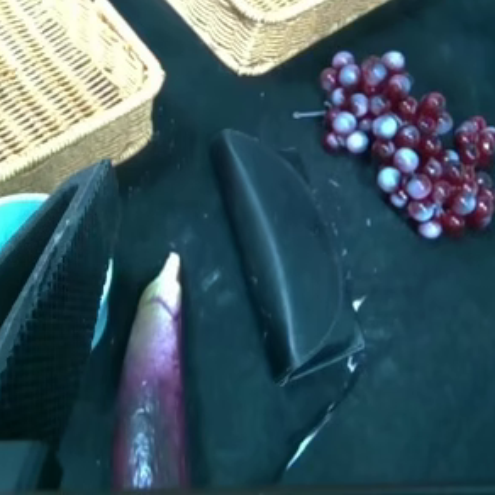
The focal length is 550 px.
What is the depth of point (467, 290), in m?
0.426
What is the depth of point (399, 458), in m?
0.351
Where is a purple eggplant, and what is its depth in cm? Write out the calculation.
Position in the image: (148, 436)
Edge pixels: (122, 372), (180, 372)
Size in the image = 180 - 122 = 58 px
Real size ≈ 3.2 cm
Depth = focal length × real size / size in the image = 550 × 3.2 / 58 = 30.3 cm
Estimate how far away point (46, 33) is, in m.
0.424
